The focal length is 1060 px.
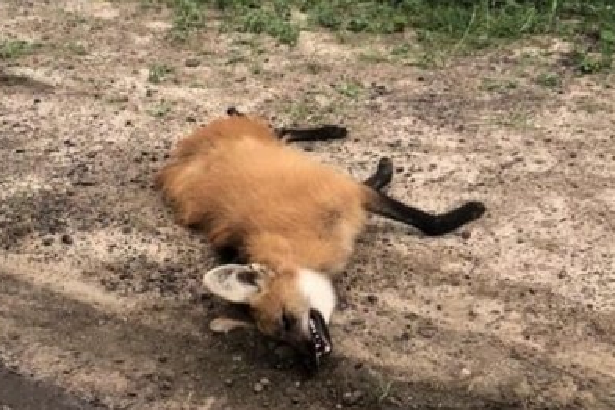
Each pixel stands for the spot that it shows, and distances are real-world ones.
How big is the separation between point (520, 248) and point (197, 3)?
3521 millimetres

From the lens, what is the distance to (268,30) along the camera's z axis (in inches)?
264

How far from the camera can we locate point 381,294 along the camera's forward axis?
4140mm

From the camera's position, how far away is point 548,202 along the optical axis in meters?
4.77

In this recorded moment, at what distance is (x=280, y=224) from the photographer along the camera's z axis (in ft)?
14.0

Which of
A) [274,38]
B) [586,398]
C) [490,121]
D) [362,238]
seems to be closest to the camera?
[586,398]

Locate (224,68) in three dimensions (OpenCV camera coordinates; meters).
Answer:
(-0.49, -0.80, 6.19)

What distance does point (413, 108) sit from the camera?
18.8ft

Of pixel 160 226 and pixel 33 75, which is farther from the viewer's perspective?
pixel 33 75

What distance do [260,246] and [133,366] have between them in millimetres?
752

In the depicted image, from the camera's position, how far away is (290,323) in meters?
3.77

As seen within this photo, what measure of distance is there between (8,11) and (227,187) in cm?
322

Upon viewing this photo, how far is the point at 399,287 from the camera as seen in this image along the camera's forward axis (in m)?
4.19

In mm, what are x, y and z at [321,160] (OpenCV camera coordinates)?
(69, -219, 5215)

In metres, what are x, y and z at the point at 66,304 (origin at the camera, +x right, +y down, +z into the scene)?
(-0.92, 0.38, 3.99)

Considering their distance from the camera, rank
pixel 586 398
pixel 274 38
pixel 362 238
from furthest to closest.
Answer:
pixel 274 38 > pixel 362 238 > pixel 586 398

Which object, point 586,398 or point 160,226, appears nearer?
point 586,398

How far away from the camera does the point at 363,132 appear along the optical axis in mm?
5478

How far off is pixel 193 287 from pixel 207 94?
1.91 meters

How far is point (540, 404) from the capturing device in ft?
11.5

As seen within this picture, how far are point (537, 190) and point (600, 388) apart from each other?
4.81 feet

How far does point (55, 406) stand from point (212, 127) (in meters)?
1.89
